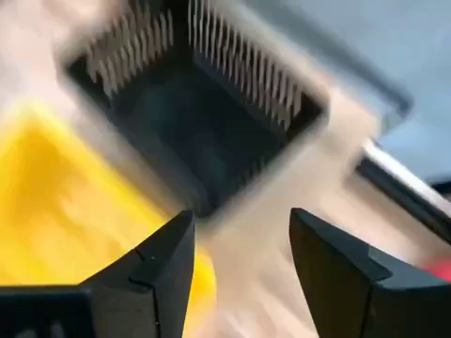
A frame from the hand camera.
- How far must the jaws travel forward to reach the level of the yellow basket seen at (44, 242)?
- 9.7cm
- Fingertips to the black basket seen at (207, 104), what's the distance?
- 31.7cm
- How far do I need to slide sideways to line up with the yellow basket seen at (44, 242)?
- 14.1cm to the left
